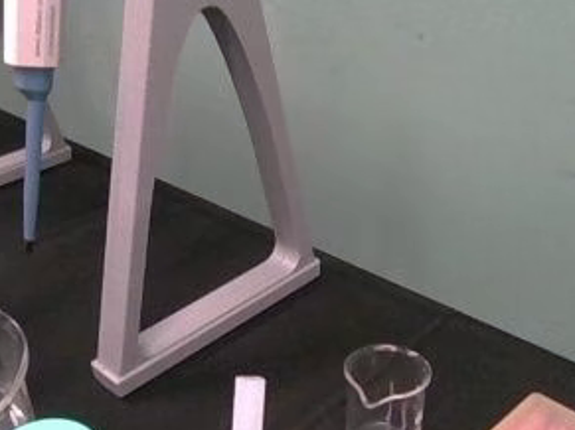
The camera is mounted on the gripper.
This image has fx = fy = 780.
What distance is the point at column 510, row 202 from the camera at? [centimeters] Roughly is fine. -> 75 cm
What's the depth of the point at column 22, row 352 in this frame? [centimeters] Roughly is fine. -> 27 cm
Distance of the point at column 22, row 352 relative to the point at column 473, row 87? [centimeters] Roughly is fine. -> 55 cm
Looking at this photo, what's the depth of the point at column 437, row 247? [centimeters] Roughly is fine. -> 83 cm
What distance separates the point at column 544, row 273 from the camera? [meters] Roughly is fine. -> 0.76 m
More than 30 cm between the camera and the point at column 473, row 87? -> yes
